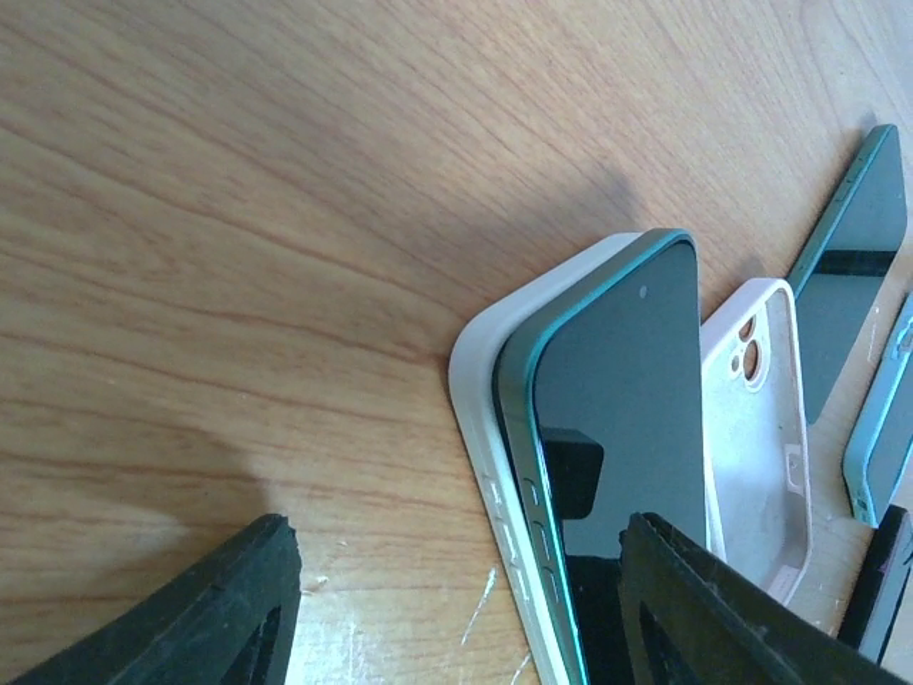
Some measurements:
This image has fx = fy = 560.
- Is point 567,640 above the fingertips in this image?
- No.
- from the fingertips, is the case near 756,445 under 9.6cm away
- no
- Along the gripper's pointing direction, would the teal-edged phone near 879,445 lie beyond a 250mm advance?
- no
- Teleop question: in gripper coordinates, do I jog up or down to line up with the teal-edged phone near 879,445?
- It's down in the gripper's frame.
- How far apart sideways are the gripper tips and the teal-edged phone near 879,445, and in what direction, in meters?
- It comes to 0.245m to the right.
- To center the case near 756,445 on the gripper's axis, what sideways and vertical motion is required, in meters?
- You'd move 0.120m to the right and 0.059m down.
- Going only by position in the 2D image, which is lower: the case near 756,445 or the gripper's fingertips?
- The gripper's fingertips are lower in the 2D image.
